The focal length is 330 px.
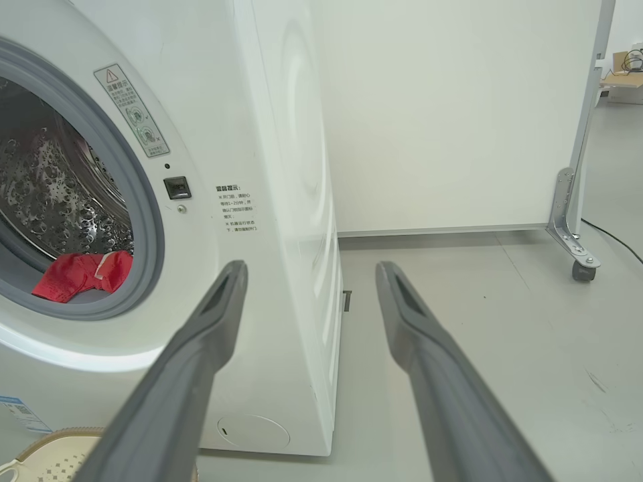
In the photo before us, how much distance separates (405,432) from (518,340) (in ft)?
1.028

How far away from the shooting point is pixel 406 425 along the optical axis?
545 millimetres

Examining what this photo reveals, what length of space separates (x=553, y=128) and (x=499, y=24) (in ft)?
0.869

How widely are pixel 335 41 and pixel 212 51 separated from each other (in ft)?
1.899

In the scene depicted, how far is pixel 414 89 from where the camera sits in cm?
74.5

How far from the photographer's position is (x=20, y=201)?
451 mm

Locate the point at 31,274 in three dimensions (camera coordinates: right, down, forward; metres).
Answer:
(-0.390, 0.045, 0.411)

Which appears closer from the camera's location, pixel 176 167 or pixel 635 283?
pixel 176 167

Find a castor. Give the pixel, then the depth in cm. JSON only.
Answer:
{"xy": [580, 268], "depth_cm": 78.3}

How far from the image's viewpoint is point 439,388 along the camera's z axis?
0.068 meters

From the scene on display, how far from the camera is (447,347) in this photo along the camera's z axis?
0.077 m

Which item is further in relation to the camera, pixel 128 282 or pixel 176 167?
pixel 128 282

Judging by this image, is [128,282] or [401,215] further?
[401,215]

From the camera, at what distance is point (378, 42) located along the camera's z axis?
2.292ft

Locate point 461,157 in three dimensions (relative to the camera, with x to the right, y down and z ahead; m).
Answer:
(0.340, -0.202, 0.824)

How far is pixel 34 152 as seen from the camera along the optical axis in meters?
0.491

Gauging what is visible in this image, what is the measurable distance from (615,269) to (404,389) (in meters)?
0.636

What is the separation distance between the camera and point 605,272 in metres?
0.818
